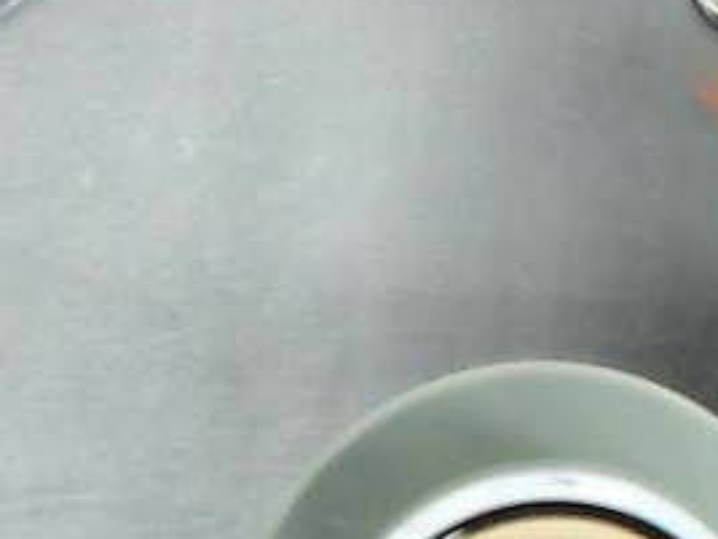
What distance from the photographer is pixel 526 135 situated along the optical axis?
0.43 metres

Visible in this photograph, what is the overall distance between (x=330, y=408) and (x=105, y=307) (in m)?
0.09

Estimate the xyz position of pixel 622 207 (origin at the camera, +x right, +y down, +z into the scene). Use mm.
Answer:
(92, -22, 420)

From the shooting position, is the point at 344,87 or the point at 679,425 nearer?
the point at 679,425

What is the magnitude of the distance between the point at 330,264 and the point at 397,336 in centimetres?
3.6

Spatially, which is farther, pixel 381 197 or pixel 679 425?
pixel 381 197

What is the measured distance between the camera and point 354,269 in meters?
0.43

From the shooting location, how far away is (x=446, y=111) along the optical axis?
443mm

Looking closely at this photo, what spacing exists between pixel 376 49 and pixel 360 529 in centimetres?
36.1

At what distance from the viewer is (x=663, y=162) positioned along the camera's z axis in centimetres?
42.2

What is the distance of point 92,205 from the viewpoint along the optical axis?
459 millimetres

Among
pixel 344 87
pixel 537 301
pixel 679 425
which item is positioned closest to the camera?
pixel 679 425

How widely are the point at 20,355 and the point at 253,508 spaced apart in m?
0.10

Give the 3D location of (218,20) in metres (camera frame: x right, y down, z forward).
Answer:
(-0.050, -0.091, 0.472)

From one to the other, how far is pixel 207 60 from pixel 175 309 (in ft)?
0.31

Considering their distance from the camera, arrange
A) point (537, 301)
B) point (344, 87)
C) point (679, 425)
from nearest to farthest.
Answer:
point (679, 425) < point (537, 301) < point (344, 87)

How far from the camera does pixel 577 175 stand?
42.7cm

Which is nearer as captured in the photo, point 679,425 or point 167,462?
point 679,425

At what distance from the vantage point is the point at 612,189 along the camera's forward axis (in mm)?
423

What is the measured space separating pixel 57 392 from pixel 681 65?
0.809 ft

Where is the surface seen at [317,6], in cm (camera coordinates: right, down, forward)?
(-1.4, -9.6, 46.6)

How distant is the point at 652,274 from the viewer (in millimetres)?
411

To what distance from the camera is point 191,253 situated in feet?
1.47
